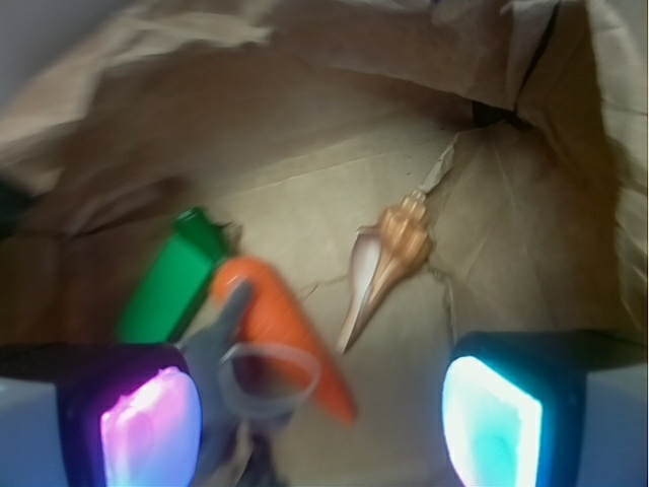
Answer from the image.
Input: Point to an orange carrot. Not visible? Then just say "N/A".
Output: 279,329
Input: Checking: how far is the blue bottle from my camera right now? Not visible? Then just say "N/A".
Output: N/A
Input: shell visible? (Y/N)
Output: Y
